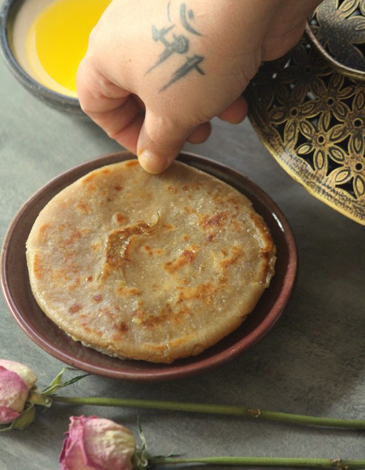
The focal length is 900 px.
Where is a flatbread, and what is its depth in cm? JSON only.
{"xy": [148, 261], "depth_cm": 53.1}
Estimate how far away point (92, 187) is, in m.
0.560
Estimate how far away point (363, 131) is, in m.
0.533
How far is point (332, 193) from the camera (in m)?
0.541
